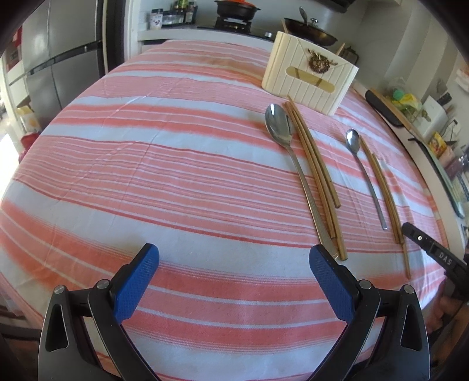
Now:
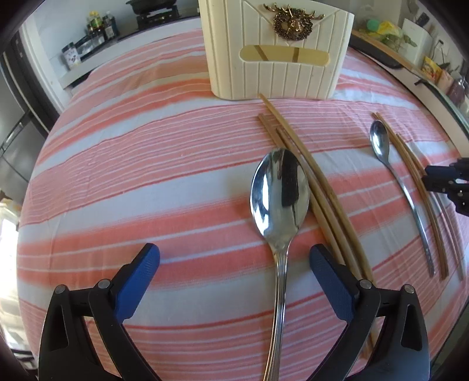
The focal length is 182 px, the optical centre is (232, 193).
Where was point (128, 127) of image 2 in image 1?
[206, 79]
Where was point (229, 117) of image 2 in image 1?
[268, 98]
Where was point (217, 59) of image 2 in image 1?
[273, 67]
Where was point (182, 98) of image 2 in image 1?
[243, 81]
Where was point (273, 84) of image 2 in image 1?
[297, 93]
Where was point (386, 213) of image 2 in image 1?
[346, 168]
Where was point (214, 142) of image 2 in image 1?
[257, 103]
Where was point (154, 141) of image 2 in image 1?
[223, 90]
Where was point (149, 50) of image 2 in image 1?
[220, 47]
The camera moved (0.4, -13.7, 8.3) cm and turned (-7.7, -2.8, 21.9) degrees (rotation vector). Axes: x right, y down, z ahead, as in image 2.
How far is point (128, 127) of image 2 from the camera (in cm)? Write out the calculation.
Match in image 1: (206, 79)
Lens distortion: too large to triangulate
Depth ≈ 17.3 cm
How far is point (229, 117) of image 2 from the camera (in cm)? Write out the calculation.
Match in image 1: (268, 98)
Lens distortion: too large to triangulate
Depth ≈ 16.9 cm
